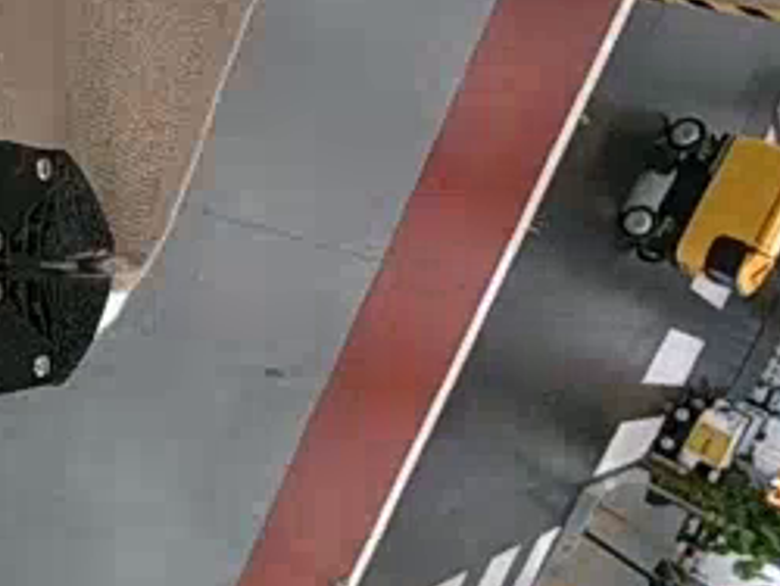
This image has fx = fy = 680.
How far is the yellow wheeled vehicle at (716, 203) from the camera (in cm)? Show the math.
True span ≈ 73.9 cm
Edges: (691, 271), (742, 137)
Span in the image = √((742 − 691)² + (271 − 137)²) = 143 px
Distance = focal length × true span ÷ span in the image = 680 × 73.9 ÷ 143 = 351.4 cm
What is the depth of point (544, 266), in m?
3.258
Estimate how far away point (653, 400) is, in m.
6.669
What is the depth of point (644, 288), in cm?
475.8
